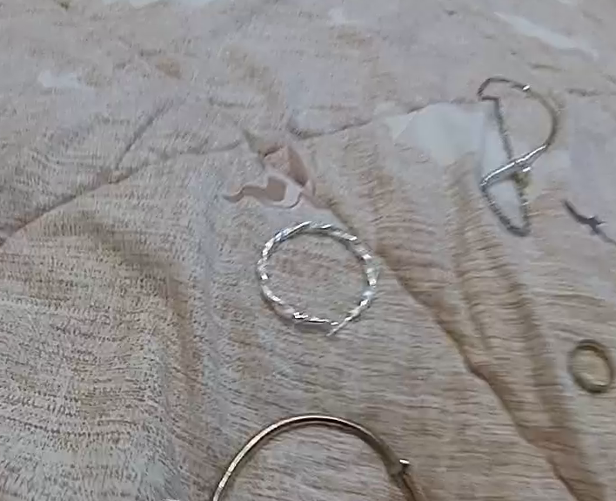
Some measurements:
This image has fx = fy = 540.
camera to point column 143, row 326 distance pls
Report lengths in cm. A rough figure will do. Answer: 16 cm
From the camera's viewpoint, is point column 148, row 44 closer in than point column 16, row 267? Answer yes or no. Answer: no
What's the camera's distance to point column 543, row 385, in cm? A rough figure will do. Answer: 17 cm
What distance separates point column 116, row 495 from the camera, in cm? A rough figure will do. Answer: 12 cm
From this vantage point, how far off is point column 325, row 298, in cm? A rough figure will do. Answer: 18 cm
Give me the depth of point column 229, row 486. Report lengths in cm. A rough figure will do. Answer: 14 cm
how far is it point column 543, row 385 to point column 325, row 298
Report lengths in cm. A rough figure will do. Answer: 8 cm
